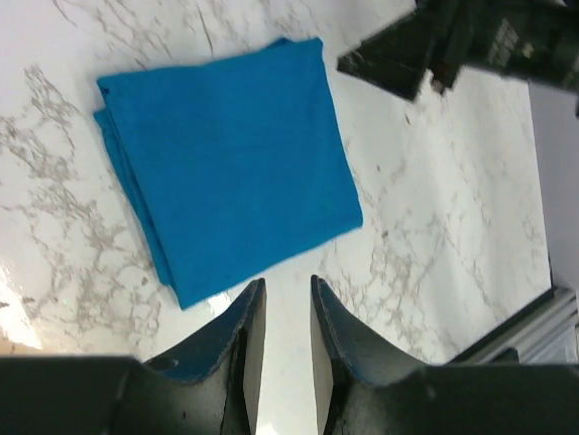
fingertip-to-blue cloth located at (225,147) distance (centimeters): 25.3
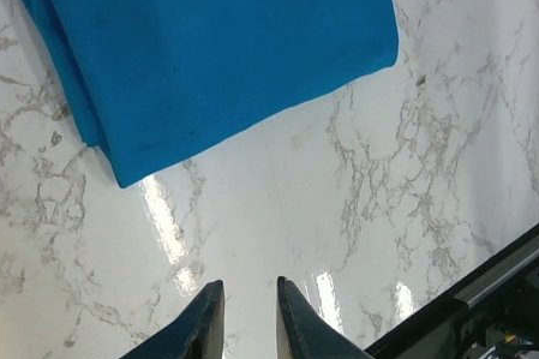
fingertip-to-blue cloth located at (180,42) distance (centimeters): 16.7
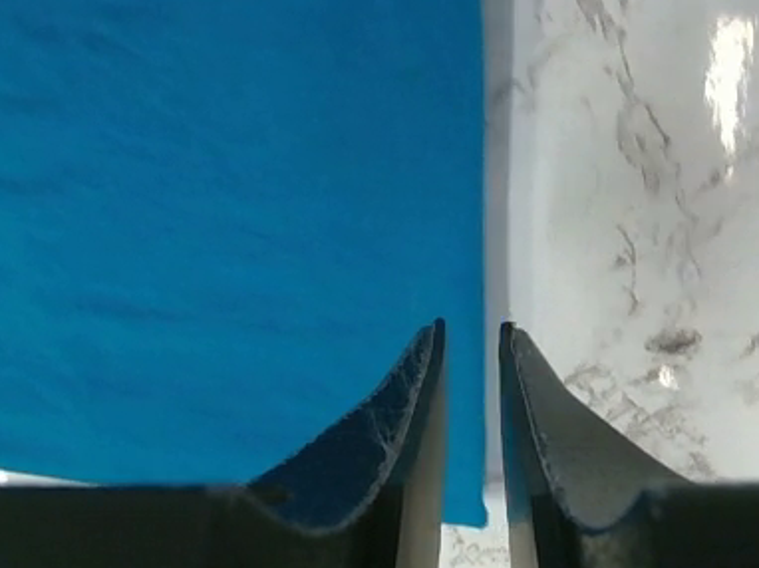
fingertip-to-blue cloth located at (169,122) distance (centimeters): 9.7
